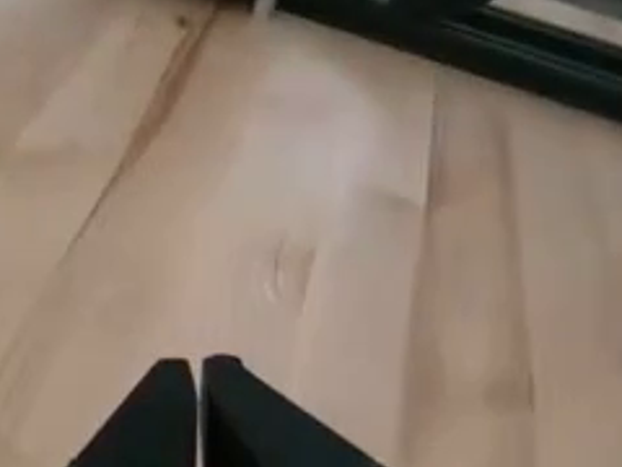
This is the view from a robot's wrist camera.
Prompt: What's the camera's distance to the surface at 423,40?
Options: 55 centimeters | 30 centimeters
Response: 55 centimeters

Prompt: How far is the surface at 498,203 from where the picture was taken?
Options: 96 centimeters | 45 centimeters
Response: 45 centimeters

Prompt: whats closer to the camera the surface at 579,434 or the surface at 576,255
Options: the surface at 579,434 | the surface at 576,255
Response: the surface at 579,434

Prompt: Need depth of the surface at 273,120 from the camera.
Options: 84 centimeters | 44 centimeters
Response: 44 centimeters

